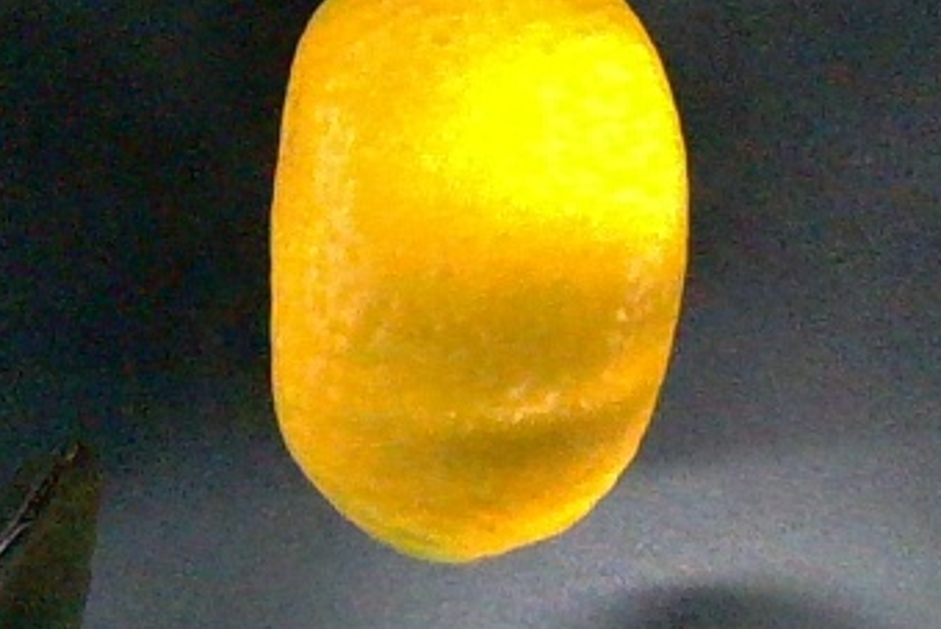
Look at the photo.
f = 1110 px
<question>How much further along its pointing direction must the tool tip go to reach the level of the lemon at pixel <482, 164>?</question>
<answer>I'd say 2.8 cm.</answer>
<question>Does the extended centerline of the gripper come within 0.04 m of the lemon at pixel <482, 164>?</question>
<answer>yes</answer>
